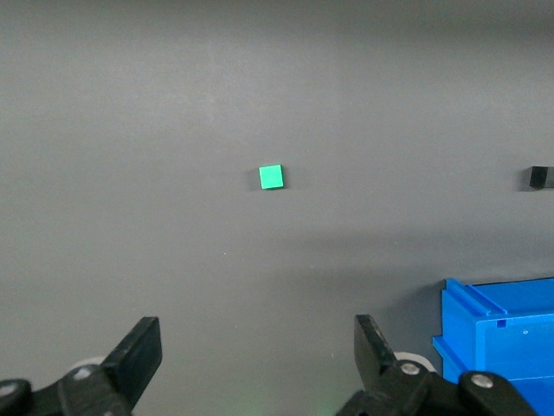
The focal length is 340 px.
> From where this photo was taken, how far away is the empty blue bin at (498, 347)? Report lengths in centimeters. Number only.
63.7
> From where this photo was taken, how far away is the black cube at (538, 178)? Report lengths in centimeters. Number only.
56.5
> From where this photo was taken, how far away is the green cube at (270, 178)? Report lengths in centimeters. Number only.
56.2
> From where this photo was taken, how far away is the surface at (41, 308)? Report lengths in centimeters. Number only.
62.9
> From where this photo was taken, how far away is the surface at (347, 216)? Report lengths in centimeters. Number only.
59.4
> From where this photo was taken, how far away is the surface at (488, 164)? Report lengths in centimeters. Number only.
57.6
